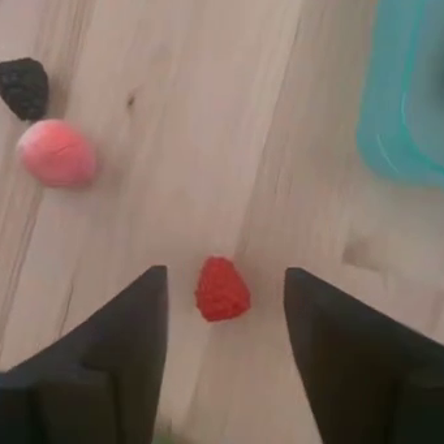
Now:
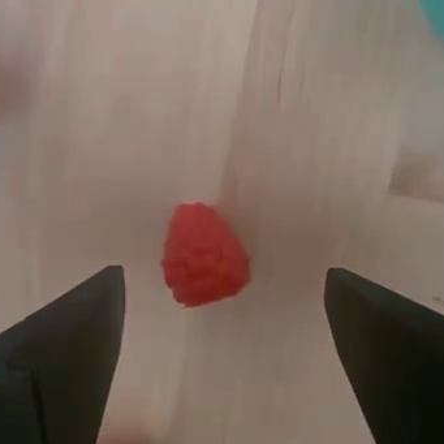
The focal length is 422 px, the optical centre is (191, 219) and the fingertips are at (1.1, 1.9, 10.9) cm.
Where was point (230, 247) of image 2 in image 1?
[239, 285]
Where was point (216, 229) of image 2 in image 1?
[231, 273]
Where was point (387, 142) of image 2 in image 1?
[342, 229]
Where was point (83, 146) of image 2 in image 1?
[152, 215]
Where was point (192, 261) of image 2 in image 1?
[214, 291]
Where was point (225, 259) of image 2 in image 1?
[236, 292]
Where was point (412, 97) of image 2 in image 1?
[358, 204]
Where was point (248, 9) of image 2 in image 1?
[260, 144]
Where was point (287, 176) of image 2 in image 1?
[278, 244]
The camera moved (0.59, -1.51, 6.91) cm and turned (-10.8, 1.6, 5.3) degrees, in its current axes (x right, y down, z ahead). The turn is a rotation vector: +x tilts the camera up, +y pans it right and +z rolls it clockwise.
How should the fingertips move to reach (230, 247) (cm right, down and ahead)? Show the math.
In image 1: (239, 285)
Lens distortion: small
With the camera's turn undone = (239, 285) rotated by (10.8, -1.6, -5.3) degrees = (229, 201)
Shift in y = 201 − 247 = -46 px
Pixels from centre = 201 − 219 = -18 px
Depth = (focal length × move down − pixels from centre × move ahead) / shift = (422 × (-1.51) − (-18) × 6.91) / (-46) = (-637.22 − (-124.38)) / (-46) = -512.84 / (-46) = 11.1 cm
Right of the camera = (x − centre x) × depth / focal length = (230 − 191) × 11.1 / 422 = 1.0 cm
Down from the camera = (y − centre y) × depth / focal length = (247 − 219) × 11.1 / 422 = 0.7 cm
Offset = (right, down, depth) − fingertips = (1.0, 0.7, 11.1) − (1.1, 1.9, 10.9) = (-0.1, -1.2, 0.2) cm
Is that point where the fingertips would close? maybe
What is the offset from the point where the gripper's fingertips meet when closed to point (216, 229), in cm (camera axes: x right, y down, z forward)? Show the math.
In image 1: (231, 273)
Lens distortion: small
With the camera's turn undone = (231, 273) rotated by (10.8, -1.6, -5.3) degrees = (220, 190)
Shift in y = 190 − 229 = -39 px
Pixels from centre = 190 − 219 = -29 px
Depth = (focal length × move down − pixels from centre × move ahead) / shift = (422 × (-1.51) − (-29) × 6.91) / (-39) = (-637.22 − (-200.39)) / (-39) = -436.83 / (-39) = 11.2 cm
Right of the camera = (x − centre x) × depth / focal length = (216 − 191) × 11.2 / 422 = 0.7 cm
Down from the camera = (y − centre y) × depth / focal length = (229 − 219) × 11.2 / 422 = 0.3 cm
Offset = (right, down, depth) − fingertips = (0.7, 0.3, 11.2) − (1.1, 1.9, 10.9) = (-0.4, -1.6, 0.3) cm
Is that point where the fingertips would close? maybe
